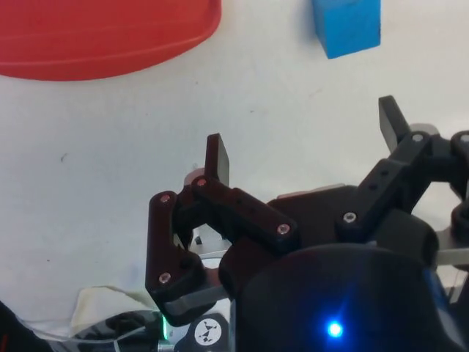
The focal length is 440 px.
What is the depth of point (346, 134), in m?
0.543
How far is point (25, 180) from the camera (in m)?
0.546
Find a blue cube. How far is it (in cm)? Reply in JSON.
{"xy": [346, 26], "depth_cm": 38.6}
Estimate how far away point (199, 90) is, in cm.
47.8
